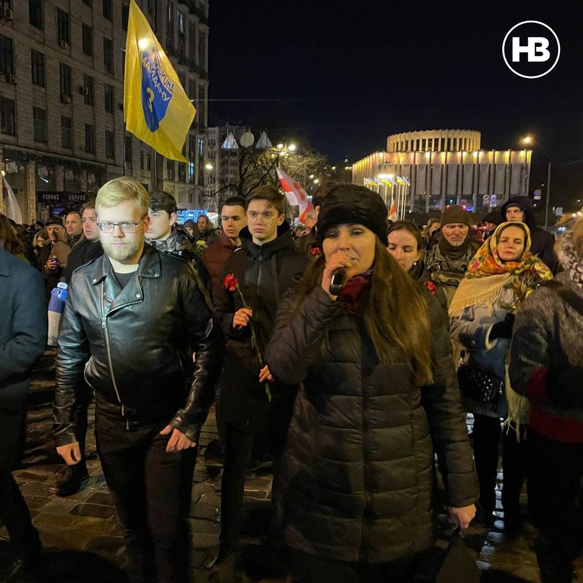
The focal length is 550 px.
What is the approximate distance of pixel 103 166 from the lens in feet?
137

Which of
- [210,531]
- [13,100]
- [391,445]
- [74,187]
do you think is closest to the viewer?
[391,445]

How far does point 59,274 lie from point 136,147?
4371 cm

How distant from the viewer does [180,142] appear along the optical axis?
23.9 feet

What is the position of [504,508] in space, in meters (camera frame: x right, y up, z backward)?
(1.66, -1.69, -4.27)

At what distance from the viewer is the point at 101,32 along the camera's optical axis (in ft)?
135

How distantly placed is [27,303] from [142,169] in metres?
48.7

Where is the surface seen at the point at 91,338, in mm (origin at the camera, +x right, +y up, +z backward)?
(-1060, -249, -2914)

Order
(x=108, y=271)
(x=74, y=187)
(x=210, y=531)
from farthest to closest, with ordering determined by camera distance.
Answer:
(x=74, y=187), (x=210, y=531), (x=108, y=271)

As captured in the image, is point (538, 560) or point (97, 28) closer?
point (538, 560)

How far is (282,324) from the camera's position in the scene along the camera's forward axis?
2.48 metres

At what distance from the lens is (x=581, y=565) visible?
3.84m

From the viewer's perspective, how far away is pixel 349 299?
2275mm

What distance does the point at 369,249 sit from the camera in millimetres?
2291

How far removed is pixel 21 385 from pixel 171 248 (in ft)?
8.07

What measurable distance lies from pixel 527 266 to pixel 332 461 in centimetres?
260

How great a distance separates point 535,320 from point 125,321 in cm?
216

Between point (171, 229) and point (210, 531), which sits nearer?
point (210, 531)

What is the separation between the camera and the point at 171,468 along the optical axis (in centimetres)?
295

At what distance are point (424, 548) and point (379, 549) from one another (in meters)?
0.23

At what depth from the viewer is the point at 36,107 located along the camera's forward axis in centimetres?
3484

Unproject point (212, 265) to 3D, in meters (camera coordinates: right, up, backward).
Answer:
(-0.80, 0.27, -5.59)

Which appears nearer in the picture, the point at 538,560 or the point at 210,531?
the point at 538,560
